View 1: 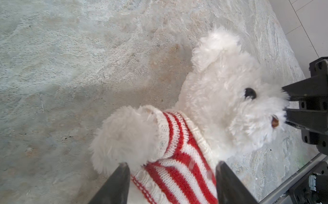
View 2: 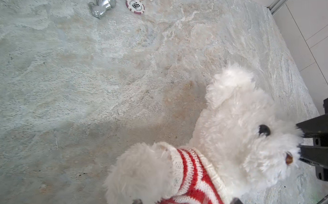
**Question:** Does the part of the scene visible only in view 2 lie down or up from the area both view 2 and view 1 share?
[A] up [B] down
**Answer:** A

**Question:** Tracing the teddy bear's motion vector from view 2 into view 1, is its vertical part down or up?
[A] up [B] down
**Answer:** A

